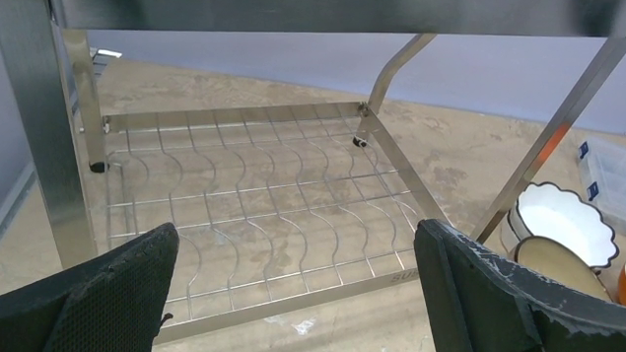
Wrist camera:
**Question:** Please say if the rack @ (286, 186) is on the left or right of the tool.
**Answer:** Left.

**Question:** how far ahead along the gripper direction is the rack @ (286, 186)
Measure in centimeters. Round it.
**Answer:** That'd be 28 cm.

